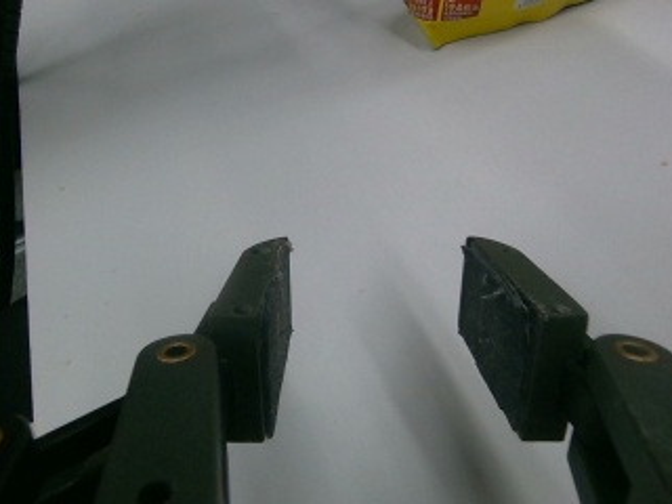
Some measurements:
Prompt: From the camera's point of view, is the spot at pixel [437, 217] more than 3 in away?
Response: Yep.

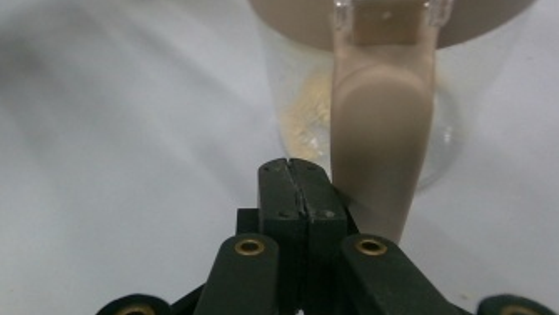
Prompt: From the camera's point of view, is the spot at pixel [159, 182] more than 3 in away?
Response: Yep.

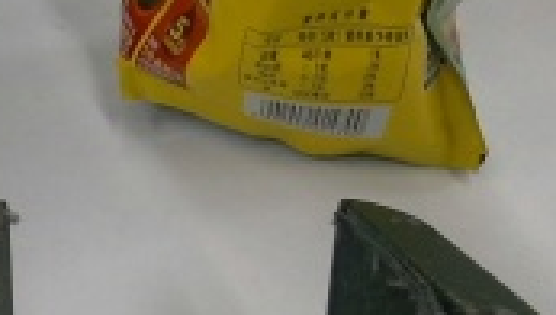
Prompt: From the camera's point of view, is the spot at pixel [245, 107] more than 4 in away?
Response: Yep.

